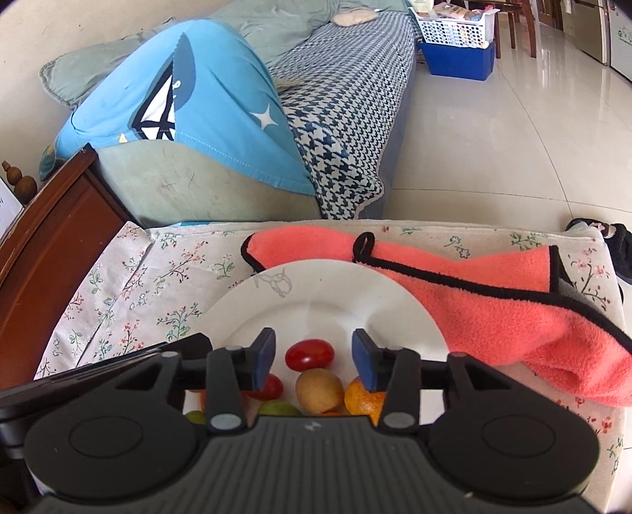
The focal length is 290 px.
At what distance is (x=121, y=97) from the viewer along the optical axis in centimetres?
23.4

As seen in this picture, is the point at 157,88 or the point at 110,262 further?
the point at 110,262

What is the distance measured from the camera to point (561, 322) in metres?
0.112

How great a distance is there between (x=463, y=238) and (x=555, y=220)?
0.577 metres

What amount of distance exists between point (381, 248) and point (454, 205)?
1.891ft

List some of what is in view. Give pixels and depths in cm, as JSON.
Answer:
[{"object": "red tomato", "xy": [310, 355], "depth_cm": 17.0}, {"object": "coral towel", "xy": [494, 301], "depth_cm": 13.3}, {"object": "yellowish fruit", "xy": [319, 390], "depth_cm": 15.0}]

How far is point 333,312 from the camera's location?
19.7 cm

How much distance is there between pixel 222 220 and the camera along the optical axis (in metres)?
0.363

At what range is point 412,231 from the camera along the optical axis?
0.244m

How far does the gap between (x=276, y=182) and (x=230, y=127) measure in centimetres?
7.6

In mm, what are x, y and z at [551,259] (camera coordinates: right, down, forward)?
(155, -5, 144)

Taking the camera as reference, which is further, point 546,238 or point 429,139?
point 429,139

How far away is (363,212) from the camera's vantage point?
471 mm

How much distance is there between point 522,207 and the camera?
59.3cm

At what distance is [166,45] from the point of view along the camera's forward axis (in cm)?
18.7

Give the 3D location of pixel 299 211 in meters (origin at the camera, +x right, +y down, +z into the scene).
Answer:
(-0.014, -0.062, 0.330)

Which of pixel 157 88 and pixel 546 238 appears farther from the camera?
pixel 157 88

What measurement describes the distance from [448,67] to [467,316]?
5.216 feet
